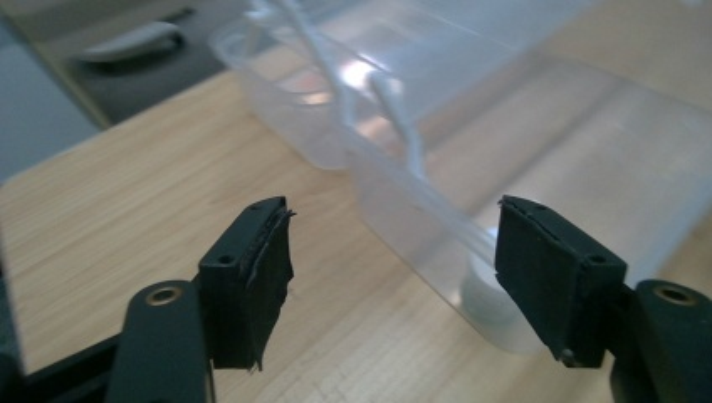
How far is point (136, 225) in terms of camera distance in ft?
1.042

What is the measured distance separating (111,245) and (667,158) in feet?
1.555

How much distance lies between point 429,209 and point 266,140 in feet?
0.762

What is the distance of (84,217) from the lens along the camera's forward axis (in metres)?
0.329

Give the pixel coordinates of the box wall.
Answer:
[437,227]

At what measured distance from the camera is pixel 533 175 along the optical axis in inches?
12.06

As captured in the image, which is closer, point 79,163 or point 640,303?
point 640,303

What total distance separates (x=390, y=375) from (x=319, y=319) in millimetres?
59

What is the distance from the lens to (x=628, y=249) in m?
0.257

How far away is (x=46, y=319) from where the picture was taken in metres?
0.270

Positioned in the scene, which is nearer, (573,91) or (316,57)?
(316,57)

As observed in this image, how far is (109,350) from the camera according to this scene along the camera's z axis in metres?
0.062

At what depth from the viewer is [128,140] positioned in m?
0.392

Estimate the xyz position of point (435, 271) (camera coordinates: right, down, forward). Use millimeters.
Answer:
(57, 50, 263)

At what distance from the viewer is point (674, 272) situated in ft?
0.799

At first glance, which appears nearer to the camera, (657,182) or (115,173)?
(657,182)

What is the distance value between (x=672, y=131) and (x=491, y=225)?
0.648 ft

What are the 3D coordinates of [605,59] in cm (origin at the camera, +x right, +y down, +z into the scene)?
(27.1, -15.5, 39.3)
